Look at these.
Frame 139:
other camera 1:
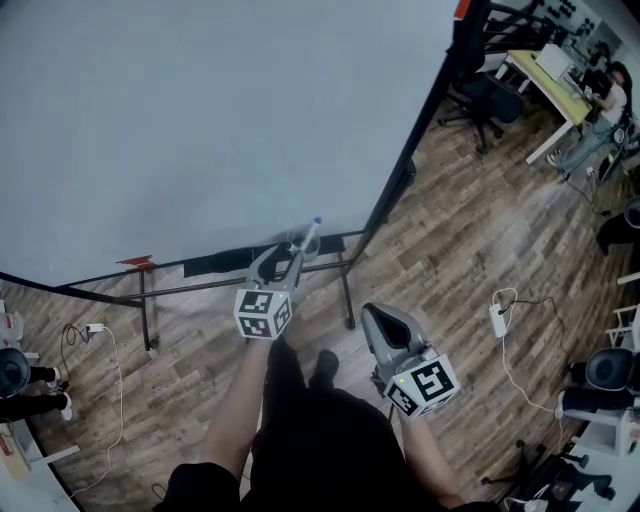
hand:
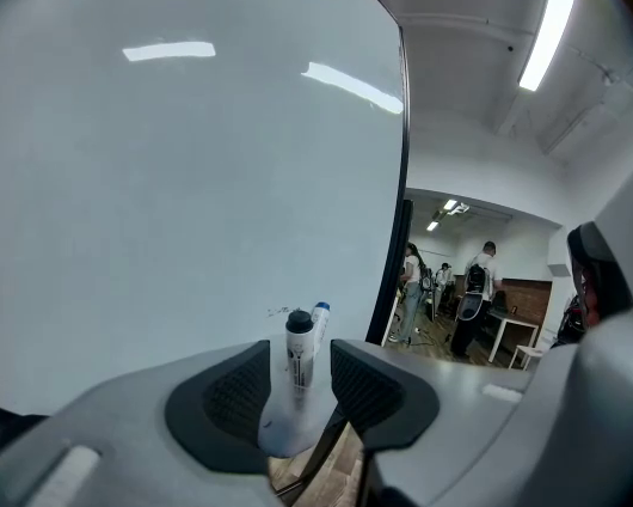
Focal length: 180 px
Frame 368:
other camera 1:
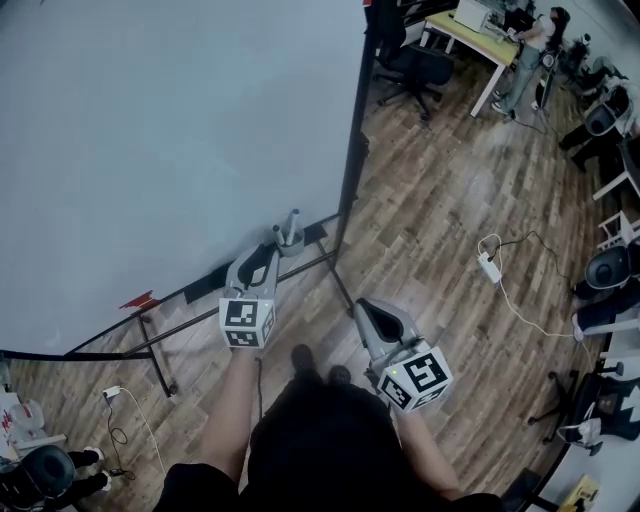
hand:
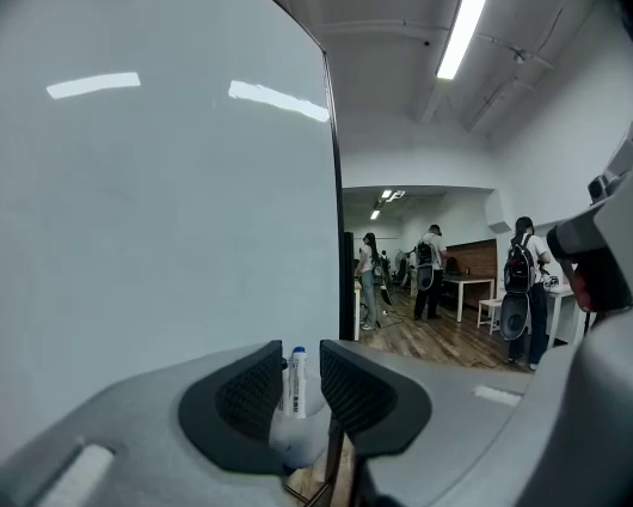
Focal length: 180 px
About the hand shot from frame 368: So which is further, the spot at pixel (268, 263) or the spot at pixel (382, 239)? The spot at pixel (382, 239).
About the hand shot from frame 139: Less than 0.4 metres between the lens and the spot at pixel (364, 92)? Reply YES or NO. YES.
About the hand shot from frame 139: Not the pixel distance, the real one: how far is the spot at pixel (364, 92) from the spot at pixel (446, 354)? 3.191 metres.
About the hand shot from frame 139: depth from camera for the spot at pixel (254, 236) 0.136 metres.
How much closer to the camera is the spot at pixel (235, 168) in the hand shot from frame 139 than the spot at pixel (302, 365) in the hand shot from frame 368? 0.102 metres.
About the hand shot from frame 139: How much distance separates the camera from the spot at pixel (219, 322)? 0.125 metres.
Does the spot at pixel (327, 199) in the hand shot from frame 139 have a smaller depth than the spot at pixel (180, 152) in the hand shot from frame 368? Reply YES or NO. NO.
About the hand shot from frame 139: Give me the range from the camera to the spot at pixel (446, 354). 2.174 metres.
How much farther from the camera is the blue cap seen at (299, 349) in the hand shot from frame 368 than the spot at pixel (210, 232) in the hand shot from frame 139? 0.116 metres.
